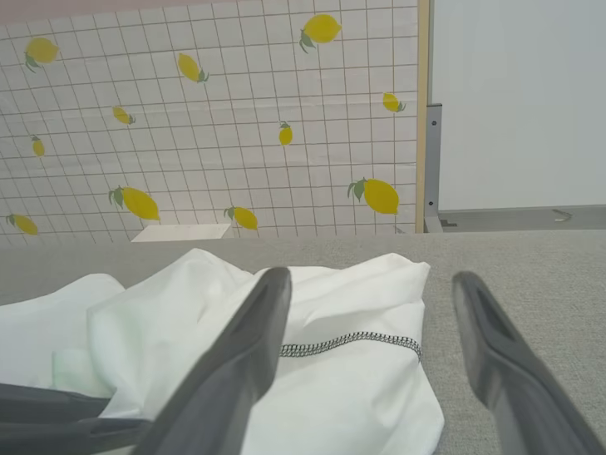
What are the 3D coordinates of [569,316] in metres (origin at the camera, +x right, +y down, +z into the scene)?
(0.207, 0.069, 0.292)

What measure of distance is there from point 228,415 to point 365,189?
890mm

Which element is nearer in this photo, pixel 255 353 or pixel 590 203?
pixel 255 353

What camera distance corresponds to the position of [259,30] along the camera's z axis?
0.832m

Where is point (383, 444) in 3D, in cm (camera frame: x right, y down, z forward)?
(4.0, 10.9, 19.8)

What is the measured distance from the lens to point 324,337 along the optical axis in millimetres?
249

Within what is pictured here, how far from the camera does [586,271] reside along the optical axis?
0.342 meters

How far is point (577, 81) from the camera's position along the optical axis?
0.902m

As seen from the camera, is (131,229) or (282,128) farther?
(131,229)

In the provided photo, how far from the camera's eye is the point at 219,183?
1000mm

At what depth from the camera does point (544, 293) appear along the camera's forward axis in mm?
320

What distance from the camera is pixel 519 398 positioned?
6.8cm

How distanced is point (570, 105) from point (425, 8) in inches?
18.37

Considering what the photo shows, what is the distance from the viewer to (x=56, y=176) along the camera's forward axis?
1064 mm

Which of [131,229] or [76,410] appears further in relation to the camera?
[131,229]

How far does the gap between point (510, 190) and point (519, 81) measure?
28.1cm

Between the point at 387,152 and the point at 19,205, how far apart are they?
938 mm

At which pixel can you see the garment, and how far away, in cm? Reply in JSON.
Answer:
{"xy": [340, 411], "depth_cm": 20.2}
